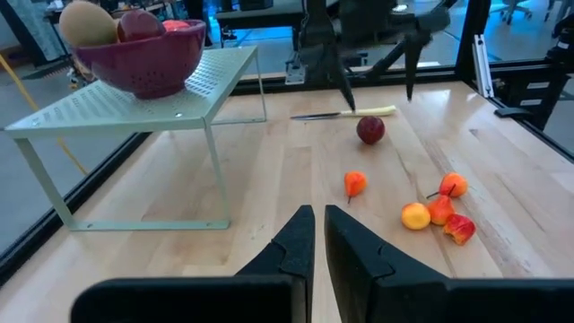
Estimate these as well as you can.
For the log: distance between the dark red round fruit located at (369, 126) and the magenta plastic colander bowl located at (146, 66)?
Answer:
It's about 33.9 cm.
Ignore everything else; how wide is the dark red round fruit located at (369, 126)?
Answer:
Probably around 4.4 cm.
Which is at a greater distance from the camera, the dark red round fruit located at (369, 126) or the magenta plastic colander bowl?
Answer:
The more distant is the dark red round fruit.
